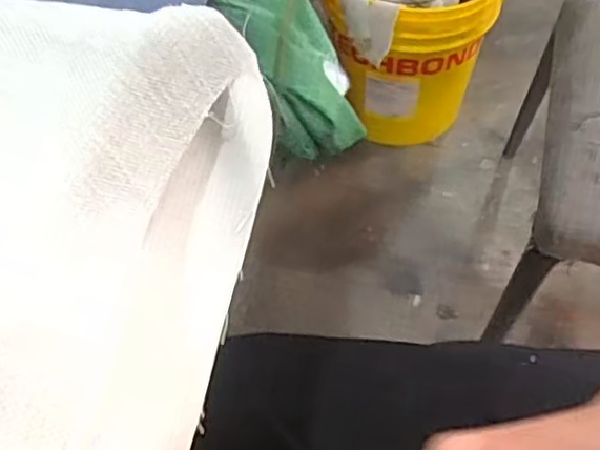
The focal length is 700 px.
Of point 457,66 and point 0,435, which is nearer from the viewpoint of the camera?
point 0,435

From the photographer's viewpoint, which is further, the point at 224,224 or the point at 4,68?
the point at 224,224

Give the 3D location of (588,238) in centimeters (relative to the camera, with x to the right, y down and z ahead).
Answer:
(31.1, 1.4, 73.7)

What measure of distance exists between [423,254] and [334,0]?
1.567 ft

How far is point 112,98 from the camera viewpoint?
0.321 meters

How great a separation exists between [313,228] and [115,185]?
957mm

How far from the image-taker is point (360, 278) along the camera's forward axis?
1.232 metres

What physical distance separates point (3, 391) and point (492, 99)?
1342 mm

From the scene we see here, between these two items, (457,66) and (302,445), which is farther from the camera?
(457,66)

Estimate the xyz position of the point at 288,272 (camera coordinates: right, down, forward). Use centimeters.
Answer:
(-1.7, 7.9, 122.5)

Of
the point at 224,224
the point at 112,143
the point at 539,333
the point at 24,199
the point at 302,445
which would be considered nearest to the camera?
the point at 24,199

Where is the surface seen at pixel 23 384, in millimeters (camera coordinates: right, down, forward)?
(-92, 52, 252)

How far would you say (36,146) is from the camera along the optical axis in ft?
0.992

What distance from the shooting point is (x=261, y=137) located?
0.394 m

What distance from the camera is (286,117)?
0.791 m

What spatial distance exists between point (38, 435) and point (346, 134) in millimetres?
618

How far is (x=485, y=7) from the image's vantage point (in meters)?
1.090

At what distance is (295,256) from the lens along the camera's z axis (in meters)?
1.237

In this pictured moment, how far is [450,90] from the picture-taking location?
1.267 meters

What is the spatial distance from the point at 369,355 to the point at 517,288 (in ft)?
0.946

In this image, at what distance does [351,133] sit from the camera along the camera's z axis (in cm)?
82.9

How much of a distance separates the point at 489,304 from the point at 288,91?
64.2cm

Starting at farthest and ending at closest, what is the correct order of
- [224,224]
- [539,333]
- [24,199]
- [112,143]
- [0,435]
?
1. [539,333]
2. [224,224]
3. [112,143]
4. [24,199]
5. [0,435]
